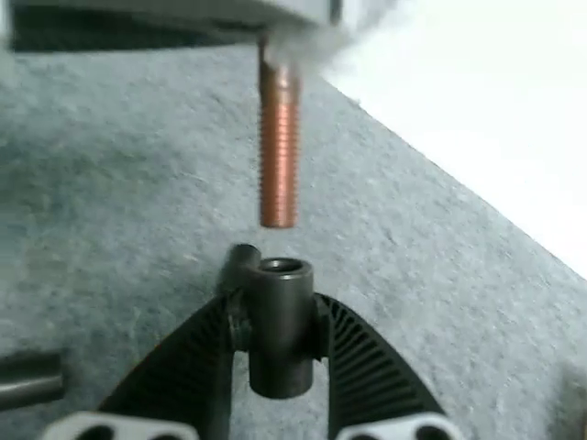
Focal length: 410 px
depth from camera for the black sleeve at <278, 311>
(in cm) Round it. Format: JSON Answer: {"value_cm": 11}
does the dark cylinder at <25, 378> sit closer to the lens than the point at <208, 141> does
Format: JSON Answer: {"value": true}
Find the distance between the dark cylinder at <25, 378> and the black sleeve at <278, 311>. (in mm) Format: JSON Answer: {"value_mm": 112}
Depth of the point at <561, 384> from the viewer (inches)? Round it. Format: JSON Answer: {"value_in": 11}
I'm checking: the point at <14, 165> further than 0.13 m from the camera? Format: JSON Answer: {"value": true}
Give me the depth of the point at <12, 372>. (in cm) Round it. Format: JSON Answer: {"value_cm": 15}
